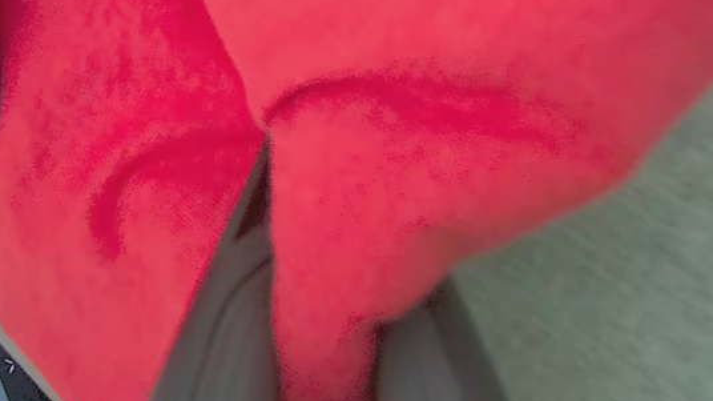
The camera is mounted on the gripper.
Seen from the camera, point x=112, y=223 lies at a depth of 5.5 inches.
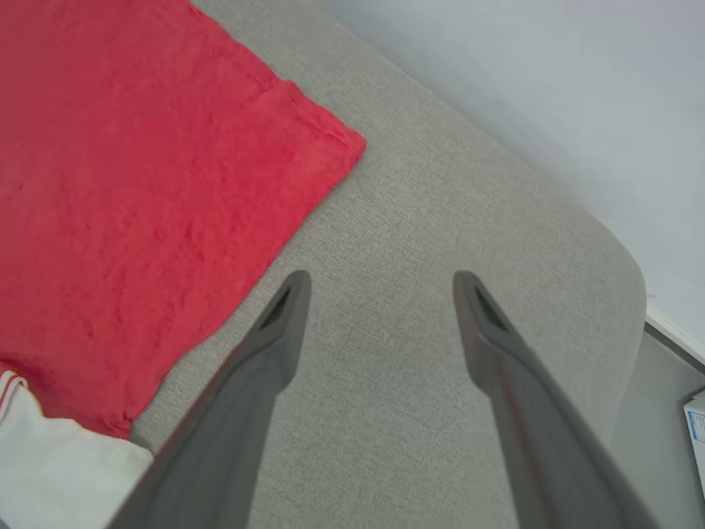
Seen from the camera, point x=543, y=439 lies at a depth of 2.4 inches.
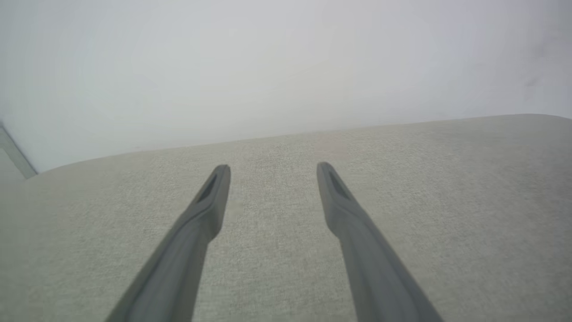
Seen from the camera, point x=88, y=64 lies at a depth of 17.1 inches.
